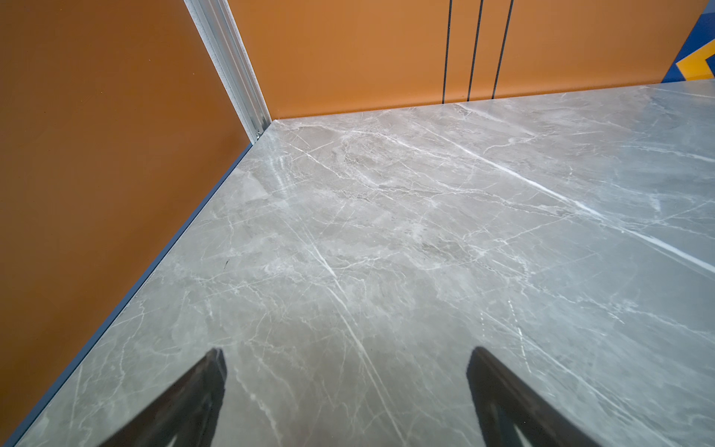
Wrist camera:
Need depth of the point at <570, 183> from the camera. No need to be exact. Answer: The point at <570, 183> sits about 224 mm away.
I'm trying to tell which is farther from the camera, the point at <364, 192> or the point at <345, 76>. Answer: The point at <345, 76> is the more distant one.
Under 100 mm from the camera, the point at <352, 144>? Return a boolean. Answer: false
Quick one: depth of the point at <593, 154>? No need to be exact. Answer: Around 243 mm.
